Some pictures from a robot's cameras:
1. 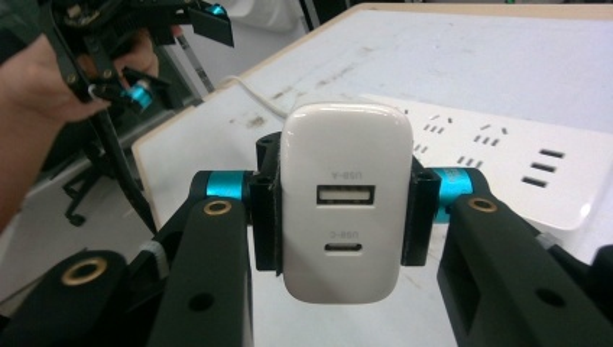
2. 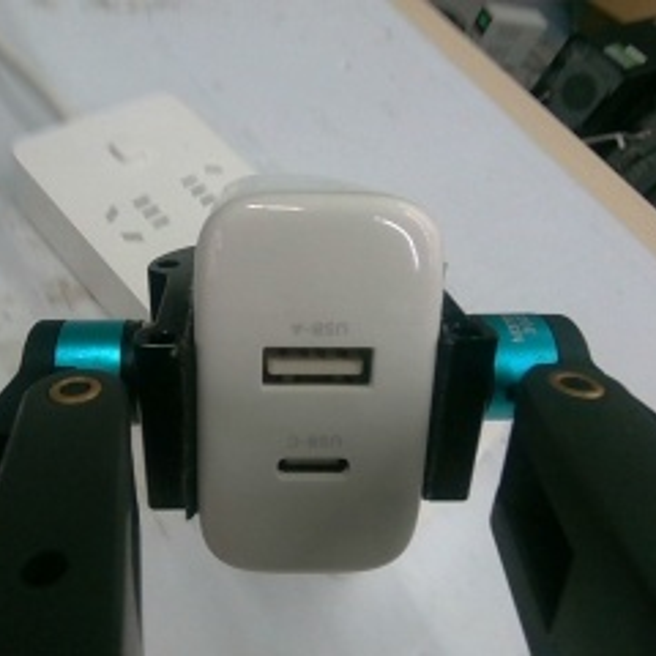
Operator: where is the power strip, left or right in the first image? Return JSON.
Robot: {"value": "right"}
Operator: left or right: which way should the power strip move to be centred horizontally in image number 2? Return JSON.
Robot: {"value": "right"}
